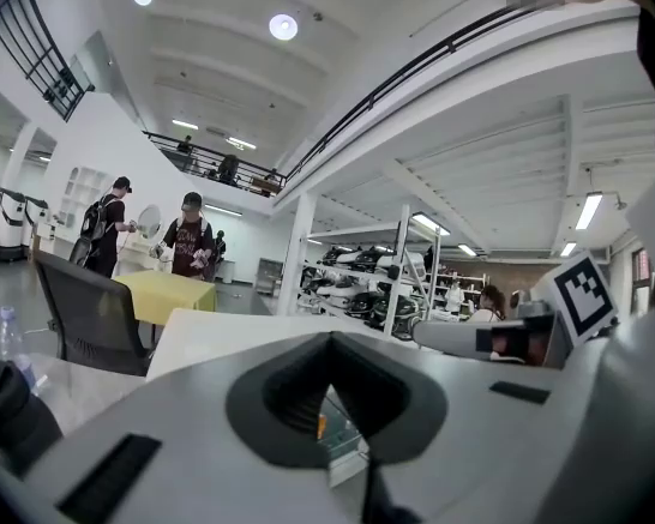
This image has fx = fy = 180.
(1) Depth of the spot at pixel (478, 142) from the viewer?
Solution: 1.34 m
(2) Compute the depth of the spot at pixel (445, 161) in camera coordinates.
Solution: 1.84 m
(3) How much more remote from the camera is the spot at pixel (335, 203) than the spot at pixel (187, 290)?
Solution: 2.82 m
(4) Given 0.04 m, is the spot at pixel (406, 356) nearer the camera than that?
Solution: nope
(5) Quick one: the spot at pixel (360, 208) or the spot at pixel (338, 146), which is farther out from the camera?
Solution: the spot at pixel (360, 208)
